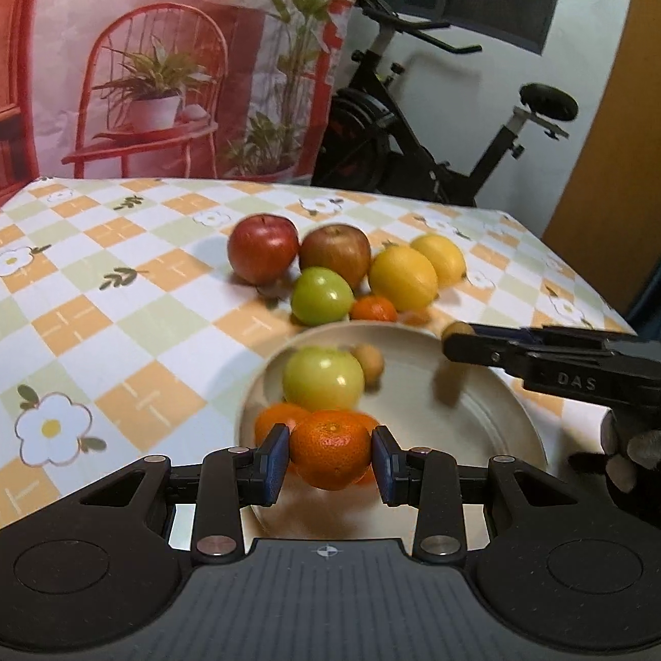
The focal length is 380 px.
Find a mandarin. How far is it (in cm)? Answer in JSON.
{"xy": [332, 448], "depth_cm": 13.9}
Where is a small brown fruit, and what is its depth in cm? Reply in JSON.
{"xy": [369, 360], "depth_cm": 25.6}
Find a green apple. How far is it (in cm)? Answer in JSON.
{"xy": [322, 296], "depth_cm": 28.5}
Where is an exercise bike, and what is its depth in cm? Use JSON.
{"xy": [393, 114], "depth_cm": 120.8}
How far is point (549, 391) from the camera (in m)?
0.176
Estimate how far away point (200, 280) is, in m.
0.325
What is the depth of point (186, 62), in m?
0.699
